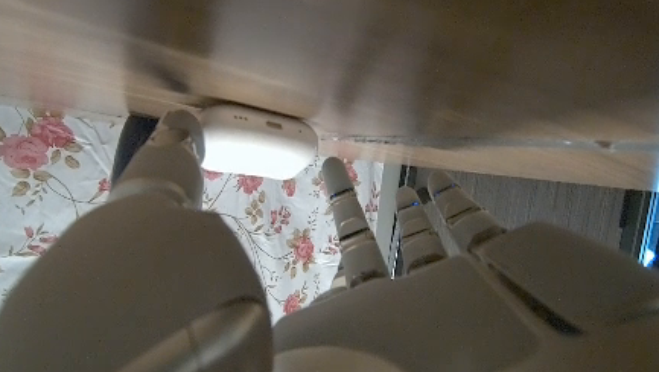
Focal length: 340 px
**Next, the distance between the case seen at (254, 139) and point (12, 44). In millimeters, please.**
80 mm.

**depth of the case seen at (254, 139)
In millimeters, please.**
145 mm.

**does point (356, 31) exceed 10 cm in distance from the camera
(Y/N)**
N.

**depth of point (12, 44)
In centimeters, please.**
10.1 cm.

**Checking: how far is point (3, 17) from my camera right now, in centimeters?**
7.6 cm.

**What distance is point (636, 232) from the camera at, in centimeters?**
117.4 cm.

